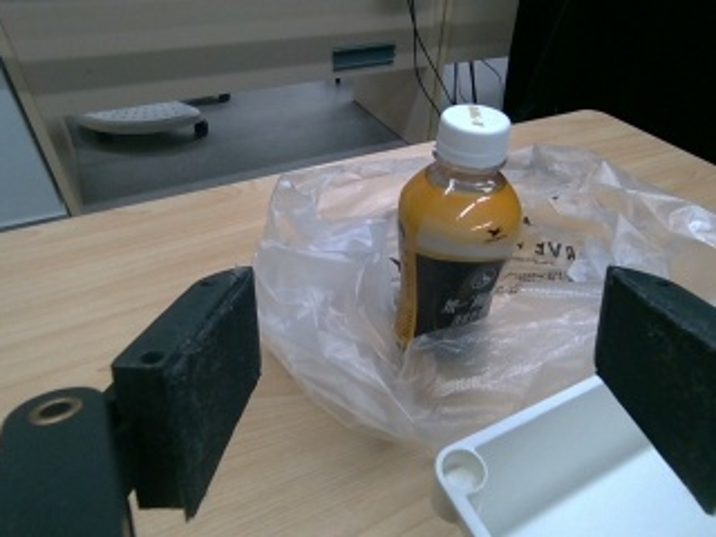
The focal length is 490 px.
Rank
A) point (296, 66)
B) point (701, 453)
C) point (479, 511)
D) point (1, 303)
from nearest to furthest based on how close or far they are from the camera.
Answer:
point (701, 453)
point (479, 511)
point (1, 303)
point (296, 66)

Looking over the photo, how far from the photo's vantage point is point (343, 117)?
2.047 meters

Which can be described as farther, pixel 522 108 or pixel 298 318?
pixel 522 108

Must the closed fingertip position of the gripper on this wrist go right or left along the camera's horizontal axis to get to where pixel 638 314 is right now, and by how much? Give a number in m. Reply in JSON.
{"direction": "right", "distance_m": 0.036}

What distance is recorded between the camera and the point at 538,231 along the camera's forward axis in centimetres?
37.2

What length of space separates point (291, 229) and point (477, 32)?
161.4 centimetres

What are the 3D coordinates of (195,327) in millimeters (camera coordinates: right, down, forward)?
(-25, 9, 76)

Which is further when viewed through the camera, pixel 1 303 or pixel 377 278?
pixel 1 303

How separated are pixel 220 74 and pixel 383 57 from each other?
1.659 feet

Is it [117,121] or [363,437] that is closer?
[363,437]

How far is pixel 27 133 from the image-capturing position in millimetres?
1209

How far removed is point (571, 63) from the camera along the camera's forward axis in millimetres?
1376

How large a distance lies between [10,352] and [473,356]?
29.0 centimetres

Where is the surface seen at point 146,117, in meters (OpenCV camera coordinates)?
(-0.742, -0.532, 1.735)

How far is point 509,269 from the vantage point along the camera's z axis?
1.224 ft

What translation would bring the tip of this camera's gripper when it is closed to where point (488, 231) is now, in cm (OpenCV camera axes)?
(4.2, -2.3, 9.4)

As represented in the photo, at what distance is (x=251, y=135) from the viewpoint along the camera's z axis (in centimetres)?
190.2

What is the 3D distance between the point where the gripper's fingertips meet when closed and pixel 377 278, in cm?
14.8

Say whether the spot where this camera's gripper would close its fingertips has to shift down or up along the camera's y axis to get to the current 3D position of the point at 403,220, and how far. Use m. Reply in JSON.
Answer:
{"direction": "up", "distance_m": 0.030}

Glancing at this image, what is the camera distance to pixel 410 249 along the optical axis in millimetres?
226

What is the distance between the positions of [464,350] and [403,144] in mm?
1757

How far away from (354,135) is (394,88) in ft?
0.776

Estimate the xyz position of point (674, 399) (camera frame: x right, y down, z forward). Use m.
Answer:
(0.051, 0.021, 0.076)

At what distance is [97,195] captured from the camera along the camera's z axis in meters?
1.563

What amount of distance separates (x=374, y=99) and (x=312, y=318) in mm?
1927

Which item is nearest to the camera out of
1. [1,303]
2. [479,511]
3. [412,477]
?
[479,511]

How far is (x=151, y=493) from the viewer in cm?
7.1
